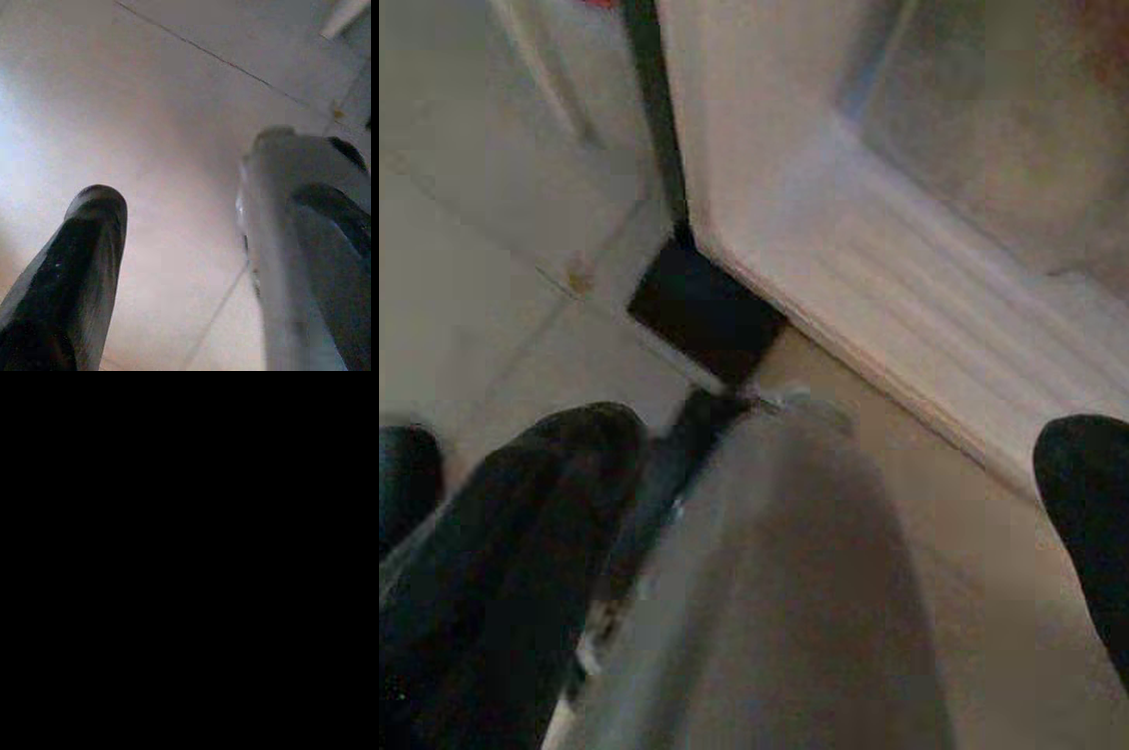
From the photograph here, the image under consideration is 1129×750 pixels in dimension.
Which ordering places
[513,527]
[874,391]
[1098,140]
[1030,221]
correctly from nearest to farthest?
[513,527], [1098,140], [1030,221], [874,391]

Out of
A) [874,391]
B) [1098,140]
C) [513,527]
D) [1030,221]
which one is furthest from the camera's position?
[874,391]

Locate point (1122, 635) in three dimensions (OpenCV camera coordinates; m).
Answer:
(0.046, 0.033, 0.078)

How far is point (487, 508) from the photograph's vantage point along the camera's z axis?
6.9 centimetres

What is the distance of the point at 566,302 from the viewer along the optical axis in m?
0.524

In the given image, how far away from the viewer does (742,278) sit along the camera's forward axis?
426 mm

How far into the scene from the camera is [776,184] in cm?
37.4

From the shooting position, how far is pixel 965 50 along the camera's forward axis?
29.4 cm

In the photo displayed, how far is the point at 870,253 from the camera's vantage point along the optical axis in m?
0.379

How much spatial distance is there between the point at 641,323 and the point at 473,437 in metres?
0.173

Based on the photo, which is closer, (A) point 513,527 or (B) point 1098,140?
(A) point 513,527

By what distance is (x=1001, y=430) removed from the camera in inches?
15.50

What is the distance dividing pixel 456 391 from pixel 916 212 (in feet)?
1.303

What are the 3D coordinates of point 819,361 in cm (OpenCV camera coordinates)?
(4.9, -1.0, 47.2)

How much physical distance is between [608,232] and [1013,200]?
0.301 m

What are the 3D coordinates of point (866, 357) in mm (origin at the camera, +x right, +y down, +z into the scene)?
(74, -12, 412)

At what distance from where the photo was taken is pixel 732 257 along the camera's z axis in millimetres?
407

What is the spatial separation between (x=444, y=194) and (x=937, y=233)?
39.9 cm

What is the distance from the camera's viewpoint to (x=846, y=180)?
373 millimetres

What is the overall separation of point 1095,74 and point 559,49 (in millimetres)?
286

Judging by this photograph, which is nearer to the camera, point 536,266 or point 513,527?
point 513,527

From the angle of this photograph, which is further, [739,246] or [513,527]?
[739,246]

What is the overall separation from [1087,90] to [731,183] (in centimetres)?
19.2
